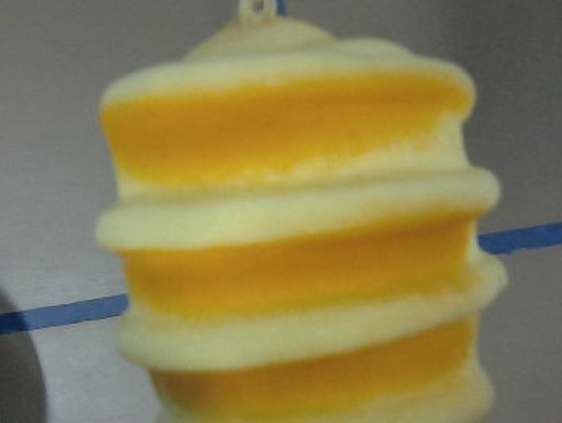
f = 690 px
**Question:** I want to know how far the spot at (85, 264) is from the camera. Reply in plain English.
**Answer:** It's roughly 309 mm from the lens.

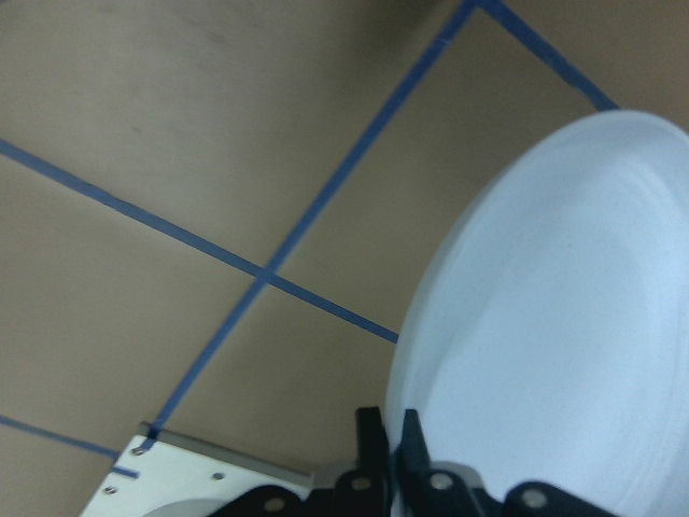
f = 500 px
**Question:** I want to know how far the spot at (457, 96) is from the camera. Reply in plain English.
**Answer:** It's roughly 327 mm from the lens.

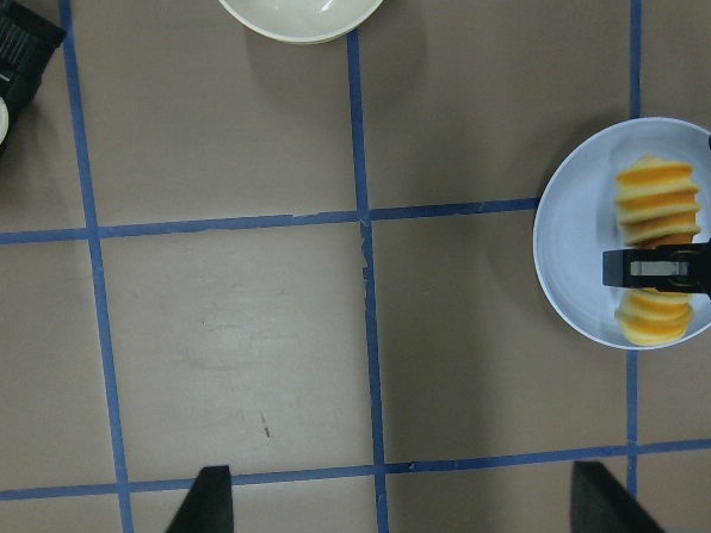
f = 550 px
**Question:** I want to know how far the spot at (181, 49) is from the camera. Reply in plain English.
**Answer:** It's roughly 469 mm from the lens.

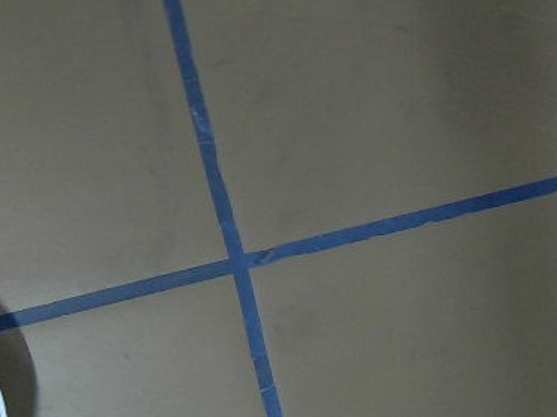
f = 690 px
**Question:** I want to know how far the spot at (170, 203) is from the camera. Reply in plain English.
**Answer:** It's roughly 426 mm from the lens.

